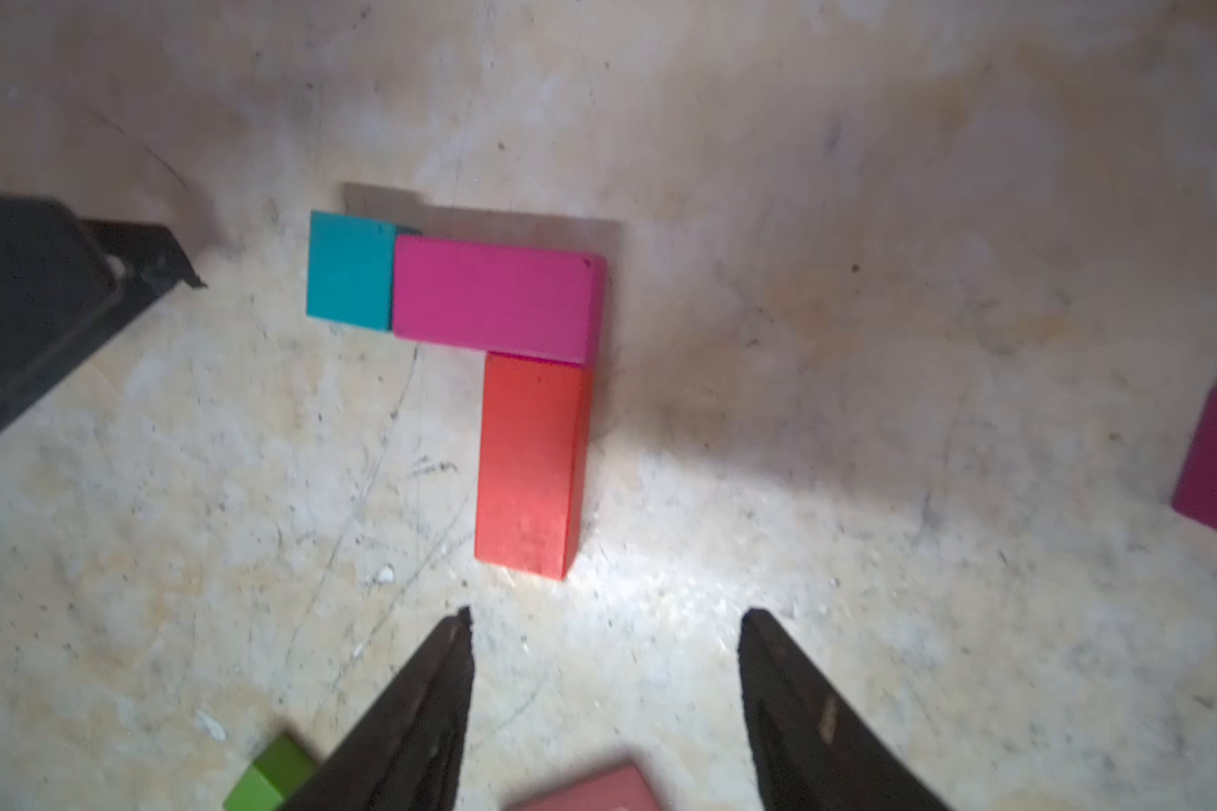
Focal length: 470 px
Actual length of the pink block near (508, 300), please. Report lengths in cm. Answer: 6.3 cm
